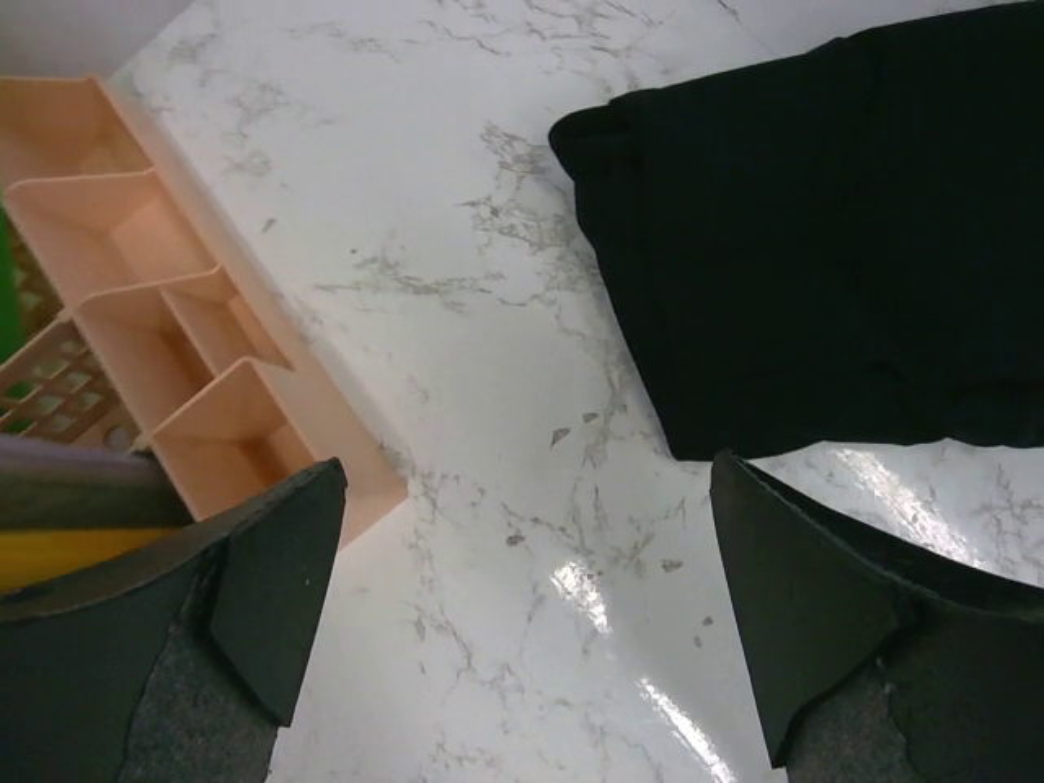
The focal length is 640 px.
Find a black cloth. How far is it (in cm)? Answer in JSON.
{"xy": [813, 227], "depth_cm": 32.1}
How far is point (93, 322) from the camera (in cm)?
31.7
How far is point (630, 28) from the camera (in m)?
0.384
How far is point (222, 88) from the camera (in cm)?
42.3
